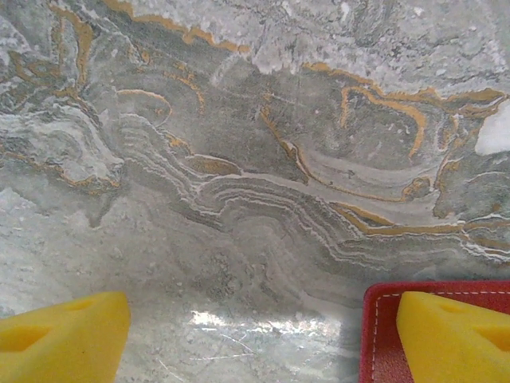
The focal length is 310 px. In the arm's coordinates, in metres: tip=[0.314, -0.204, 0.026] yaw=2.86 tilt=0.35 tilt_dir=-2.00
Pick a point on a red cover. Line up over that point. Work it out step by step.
Red cover: at (383, 363)
Going straight down, the gripper lands at: (261, 294)
Gap right in the image ~ 0.039 m
Gap up in the image ~ -0.021 m
Image right, in the arm's axes = (cos(yaw), sin(yaw)) = (cos(2.86), sin(2.86)) = (-0.961, 0.278)
Image up, in the arm's axes = (-sin(yaw), cos(yaw)) = (-0.278, -0.961)
Move = gap right * image right + gap up * image up = 0.039 * (-0.961, 0.278) + (-0.021) * (-0.278, -0.961) = (-0.032, 0.031) m
Goal = tip + move = (0.314, -0.204) + (-0.032, 0.031) = (0.282, -0.173) m
Length of the move = sqrt((-0.032)**2 + 0.031**2) = 0.045 m
Already lined up (within 0.02 m)? 0.045 >= 0.02, so no
